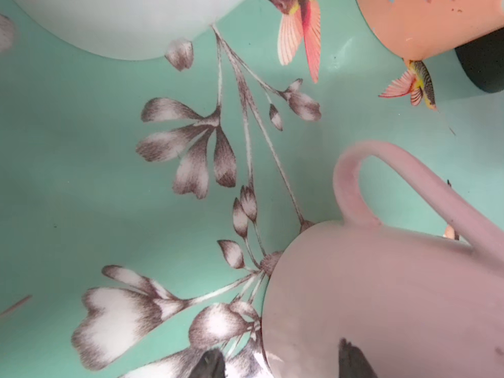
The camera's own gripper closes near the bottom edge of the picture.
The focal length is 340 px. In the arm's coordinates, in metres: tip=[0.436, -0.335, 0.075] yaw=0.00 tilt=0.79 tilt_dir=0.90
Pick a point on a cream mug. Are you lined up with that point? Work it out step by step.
Cream mug: pixel (500, 358)
Spot straight below the gripper: (207, 323)
Offset right in the image ≈ 0.043 m
Offset up in the image ≈ 0.007 m (measured parallel to the ground, though from here the point appears below the landing spot)
Image right, in the arm's axes = (cos(yaw), sin(yaw)) = (cos(0.00), sin(0.00)) = (1.000, 0.000)
Image up, in the arm's axes = (-sin(yaw), cos(yaw)) = (0.000, 1.000)
Move = offset right × image right + offset up × image up = 0.043 × (1.000, 0.000) + 0.007 × (0.000, 1.000) = (0.043, 0.007) m
Target = tip + move = (0.436, -0.335) + (0.043, 0.007) = (0.479, -0.328) m
Distance to move = √(0.043² + 0.007²) = 0.044 m
Lined up (within 0.02 m)? 0.044 ≥ 0.02, so no
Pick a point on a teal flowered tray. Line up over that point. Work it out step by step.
Teal flowered tray: pixel (2, 166)
Spot straight below the gripper: (207, 323)
Offset right in the image ≈ -0.071 m
Offset up in the image ≈ 0.056 m
Image right, in the arm's axes = (cos(yaw), sin(yaw)) = (cos(0.00), sin(0.00)) = (1.000, 0.000)
Image up, in the arm's axes = (-sin(yaw), cos(yaw)) = (0.000, 1.000)
Move = offset right × image right + offset up × image up = -0.071 × (1.000, 0.000) + 0.056 × (0.000, 1.000) = (-0.071, 0.056) m
Target = tip + move = (0.436, -0.335) + (-0.071, 0.056) = (0.365, -0.279) m
Distance to move = √((-0.071)² + 0.056²) = 0.090 m
Already lined up (within 0.02 m)? 0.090 ≥ 0.02, so no
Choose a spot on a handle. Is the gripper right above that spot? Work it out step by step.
Handle: pixel (496, 247)
Spot straight below the gripper: (207, 323)
Offset right in the image ≈ 0.058 m
Offset up in the image ≈ 0.032 m
Image right, in the arm's axes = (cos(yaw), sin(yaw)) = (cos(0.00), sin(0.00)) = (1.000, 0.000)
Image up, in the arm's axes = (-sin(yaw), cos(yaw)) = (0.000, 1.000)
Move = offset right × image right + offset up × image up = 0.058 × (1.000, 0.000) + 0.032 × (0.000, 1.000) = (0.058, 0.032) m
Target = tip + move = (0.436, -0.335) + (0.058, 0.032) = (0.494, -0.303) m
Distance to move = √(0.058² + 0.032²) = 0.066 m
Lined up (within 0.02 m)? 0.066 ≥ 0.02, so no
